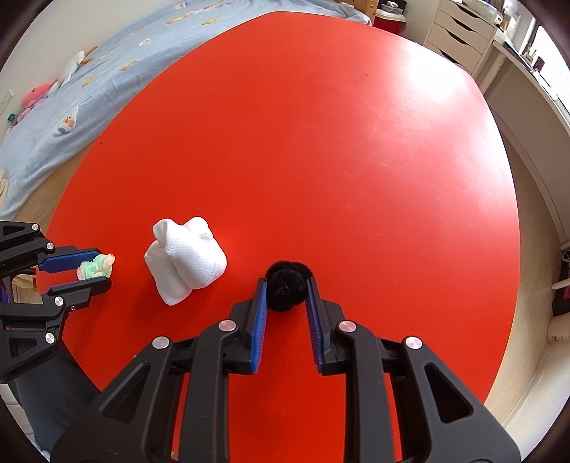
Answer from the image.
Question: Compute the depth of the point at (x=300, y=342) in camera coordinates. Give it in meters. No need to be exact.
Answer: 0.12 m

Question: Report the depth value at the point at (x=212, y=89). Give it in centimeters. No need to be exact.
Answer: 20 cm

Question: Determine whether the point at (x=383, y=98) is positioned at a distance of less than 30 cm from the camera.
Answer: Yes

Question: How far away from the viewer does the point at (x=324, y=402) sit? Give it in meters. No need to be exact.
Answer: 0.11 m

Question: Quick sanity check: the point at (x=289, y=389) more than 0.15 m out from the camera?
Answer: No

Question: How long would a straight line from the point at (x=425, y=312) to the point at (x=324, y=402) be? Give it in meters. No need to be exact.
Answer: 0.09 m

